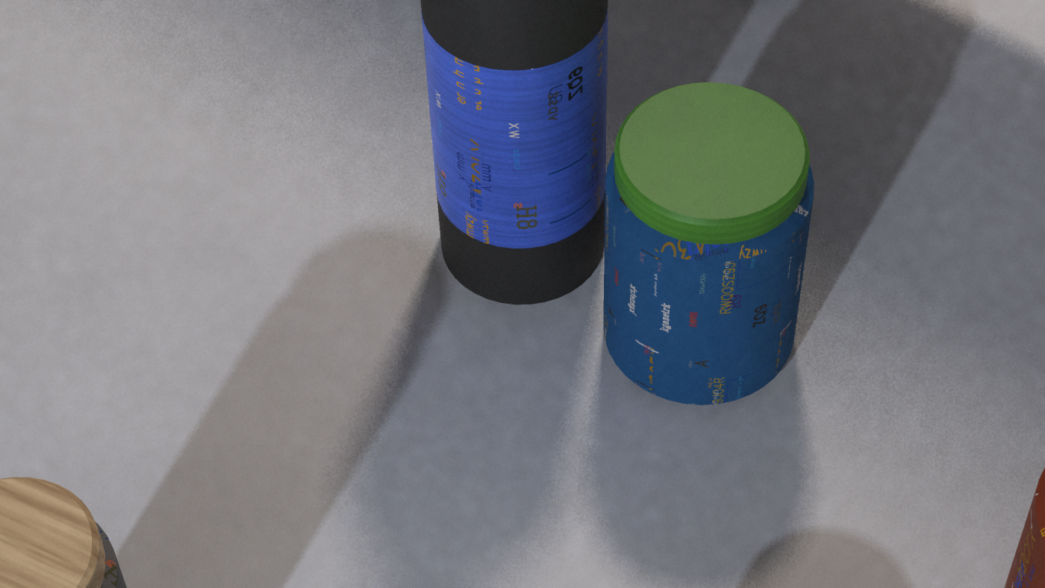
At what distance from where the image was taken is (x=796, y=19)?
1030 mm

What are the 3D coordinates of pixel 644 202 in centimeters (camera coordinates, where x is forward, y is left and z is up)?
(79.5, -4.8, 3.6)

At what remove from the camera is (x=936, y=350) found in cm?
89.8

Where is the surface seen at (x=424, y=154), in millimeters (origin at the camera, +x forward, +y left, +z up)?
(978, 47, 67)

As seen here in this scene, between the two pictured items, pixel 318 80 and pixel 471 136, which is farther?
pixel 318 80

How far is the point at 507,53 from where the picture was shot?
795 millimetres

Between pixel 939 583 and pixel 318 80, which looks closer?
pixel 939 583

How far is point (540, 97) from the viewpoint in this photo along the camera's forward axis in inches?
32.10

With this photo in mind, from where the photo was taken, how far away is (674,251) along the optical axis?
801mm

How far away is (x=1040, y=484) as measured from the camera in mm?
711

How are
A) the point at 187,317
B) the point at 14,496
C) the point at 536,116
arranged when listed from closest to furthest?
the point at 14,496 → the point at 536,116 → the point at 187,317

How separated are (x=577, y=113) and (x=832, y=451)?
182 mm

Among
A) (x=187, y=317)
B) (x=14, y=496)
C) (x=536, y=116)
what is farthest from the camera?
(x=187, y=317)

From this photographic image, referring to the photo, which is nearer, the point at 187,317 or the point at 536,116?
the point at 536,116

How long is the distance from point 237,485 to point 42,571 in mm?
199

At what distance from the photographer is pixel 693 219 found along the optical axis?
2.585 ft

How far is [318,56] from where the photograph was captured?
1.02m

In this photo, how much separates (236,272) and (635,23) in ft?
0.81

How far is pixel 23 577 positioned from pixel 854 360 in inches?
15.40

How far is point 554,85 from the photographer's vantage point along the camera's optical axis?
0.81m

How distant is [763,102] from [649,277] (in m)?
0.09

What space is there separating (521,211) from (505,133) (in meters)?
0.05

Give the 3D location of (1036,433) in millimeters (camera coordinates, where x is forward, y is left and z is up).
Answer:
(869, -220, -60)
